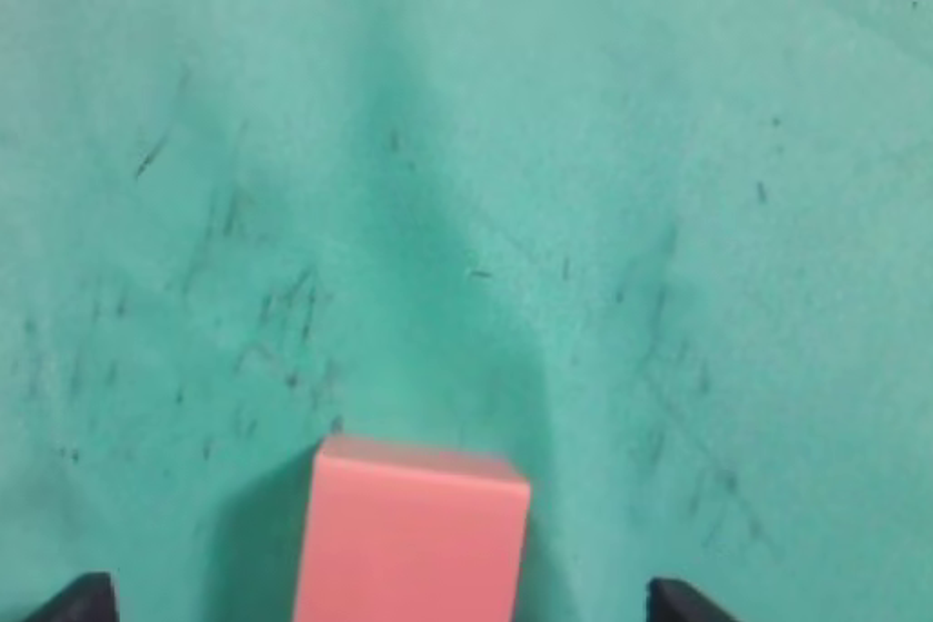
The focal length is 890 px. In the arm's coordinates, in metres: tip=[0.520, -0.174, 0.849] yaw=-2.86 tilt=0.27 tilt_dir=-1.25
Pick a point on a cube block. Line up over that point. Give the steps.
Cube block: pixel (409, 568)
Spot straight below the gripper: (376, 572)
Gap right in the picture ≈ 0.004 m
Gap up in the picture ≈ 0.001 m
Picture right, in the arm's axes = (cos(yaw), sin(yaw)) = (cos(-2.86), sin(-2.86)) = (-0.961, -0.278)
Picture up, in the arm's axes = (-sin(yaw), cos(yaw)) = (0.278, -0.961)
Move = gap right × picture right + gap up × picture up = 0.004 × (-0.961, -0.278) + 0.001 × (0.278, -0.961) = (-0.004, -0.002) m
New position = tip + move = (0.520, -0.174) + (-0.004, -0.002) = (0.516, -0.176) m
Distance to move = √((-0.004)² + (-0.002)²) = 0.004 m
Lined up before the move (within 0.02 m)? 0.004 < 0.02, so yes
